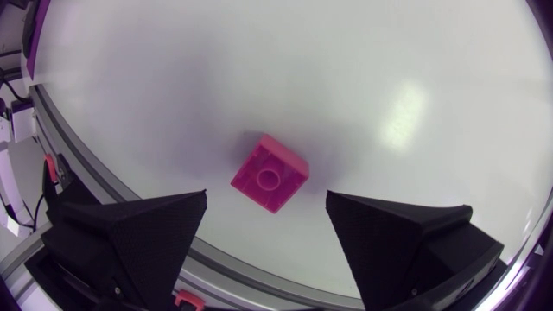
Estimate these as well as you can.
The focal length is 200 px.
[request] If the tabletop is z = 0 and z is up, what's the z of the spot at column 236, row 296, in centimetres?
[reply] 3.9 cm
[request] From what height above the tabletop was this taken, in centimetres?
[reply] 11.6 cm
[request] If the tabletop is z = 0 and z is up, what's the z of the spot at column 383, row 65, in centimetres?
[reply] 0.0 cm
